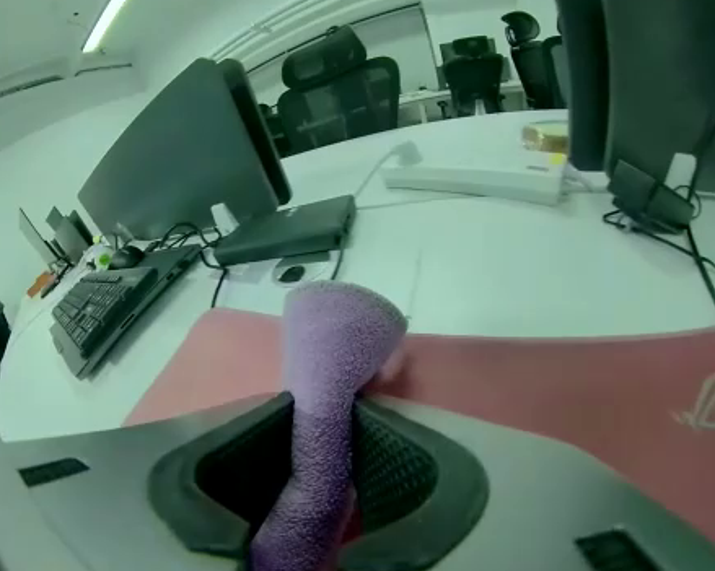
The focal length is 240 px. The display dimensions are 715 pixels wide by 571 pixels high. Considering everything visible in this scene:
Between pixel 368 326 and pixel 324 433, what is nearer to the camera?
pixel 324 433

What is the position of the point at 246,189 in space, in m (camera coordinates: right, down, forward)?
(-0.160, -0.141, 0.318)

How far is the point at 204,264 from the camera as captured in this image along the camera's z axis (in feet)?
1.06

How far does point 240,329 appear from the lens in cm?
19.1

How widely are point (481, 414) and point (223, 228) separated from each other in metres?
0.42

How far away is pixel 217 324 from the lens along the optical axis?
7.92 inches

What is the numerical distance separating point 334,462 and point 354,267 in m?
0.17

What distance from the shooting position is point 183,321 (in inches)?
9.11

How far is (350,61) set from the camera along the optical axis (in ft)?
2.22

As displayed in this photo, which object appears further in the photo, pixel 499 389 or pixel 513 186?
pixel 513 186

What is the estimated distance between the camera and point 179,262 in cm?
29.9

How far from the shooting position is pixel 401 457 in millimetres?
67

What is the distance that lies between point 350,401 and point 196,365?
154 millimetres

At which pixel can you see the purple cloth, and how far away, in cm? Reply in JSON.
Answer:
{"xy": [324, 394], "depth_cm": 8.8}

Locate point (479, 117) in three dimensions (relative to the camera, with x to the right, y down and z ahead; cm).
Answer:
(38.1, -49.2, 61.7)

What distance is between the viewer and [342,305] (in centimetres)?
10.6

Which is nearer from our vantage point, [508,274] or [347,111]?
[508,274]

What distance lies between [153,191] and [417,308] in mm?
517
